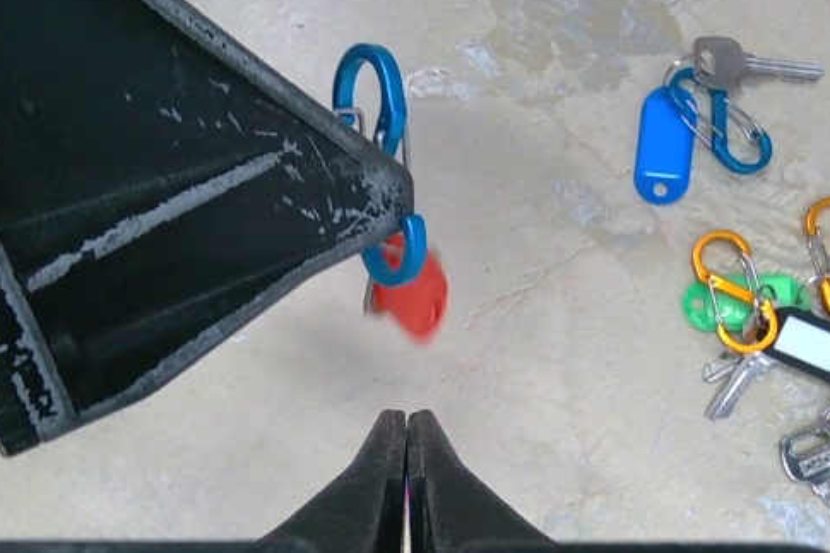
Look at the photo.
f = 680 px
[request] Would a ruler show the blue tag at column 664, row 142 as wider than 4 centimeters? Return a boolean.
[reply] False
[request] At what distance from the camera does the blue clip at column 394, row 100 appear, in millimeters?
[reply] ~136 millimeters.
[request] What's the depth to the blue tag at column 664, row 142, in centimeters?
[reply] ~27.3 centimeters.
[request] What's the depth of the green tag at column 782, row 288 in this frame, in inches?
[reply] ~10.5 inches.
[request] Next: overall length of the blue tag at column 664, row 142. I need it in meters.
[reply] ~0.042 meters.
